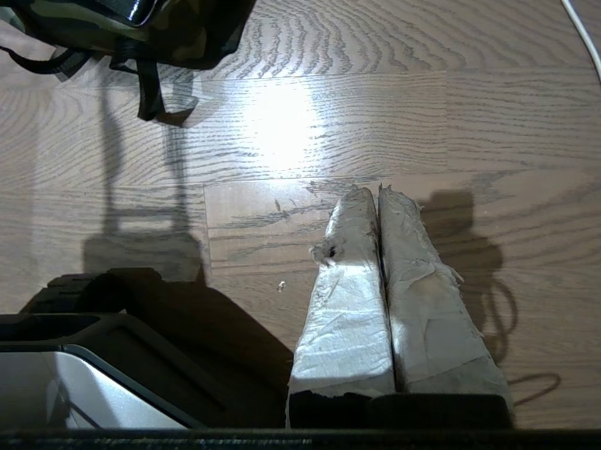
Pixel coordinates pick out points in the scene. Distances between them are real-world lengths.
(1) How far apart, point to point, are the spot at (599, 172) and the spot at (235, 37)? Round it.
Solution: Approx. 20 in
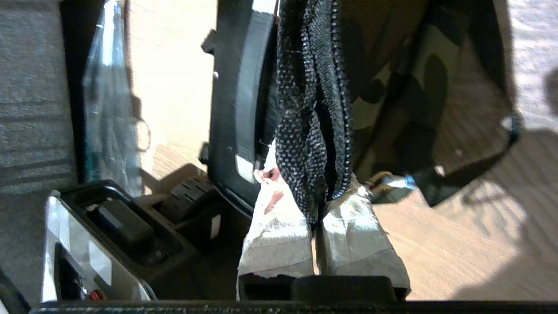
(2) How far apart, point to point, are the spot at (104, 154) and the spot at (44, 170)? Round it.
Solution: Approx. 5 in
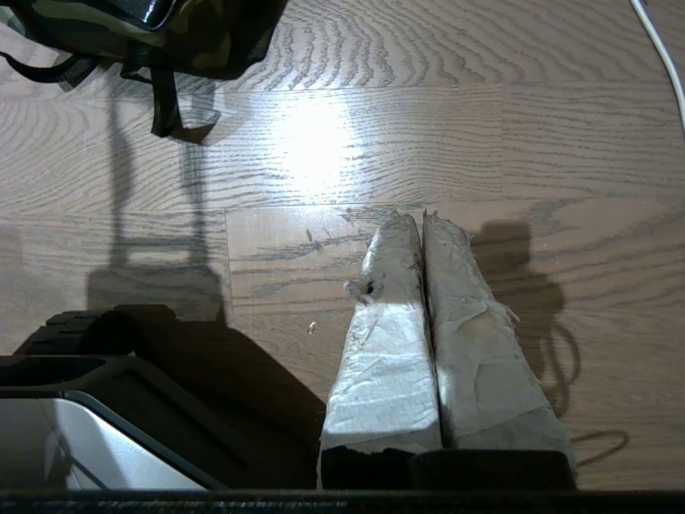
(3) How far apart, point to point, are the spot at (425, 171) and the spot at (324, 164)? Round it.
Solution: Approx. 5 in
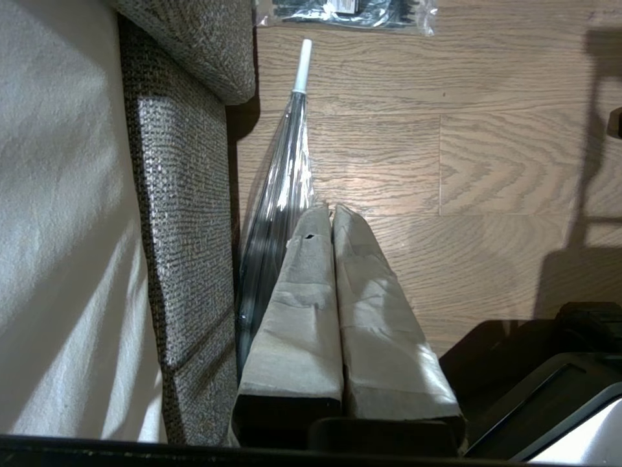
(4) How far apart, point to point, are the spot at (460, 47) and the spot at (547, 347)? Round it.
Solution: Approx. 16 in
